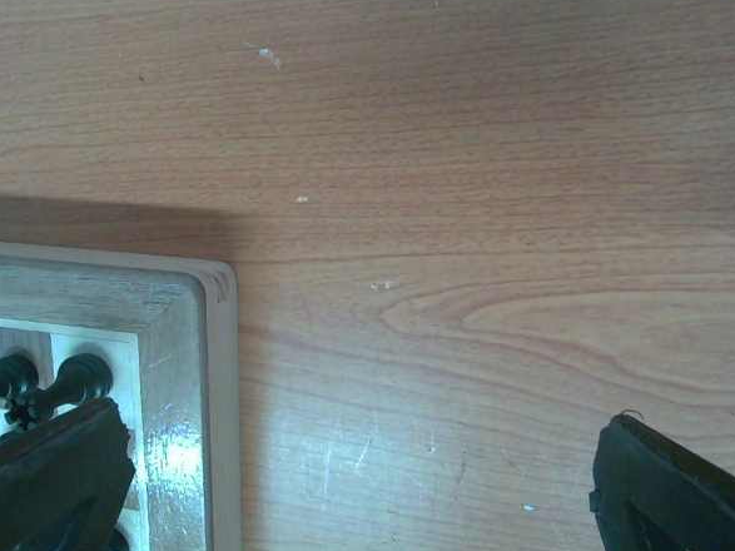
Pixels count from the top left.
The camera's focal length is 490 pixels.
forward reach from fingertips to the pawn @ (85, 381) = 2 inches
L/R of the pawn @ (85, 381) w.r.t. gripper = left
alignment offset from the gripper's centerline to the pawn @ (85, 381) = left by 3 inches, then down by 1 inch
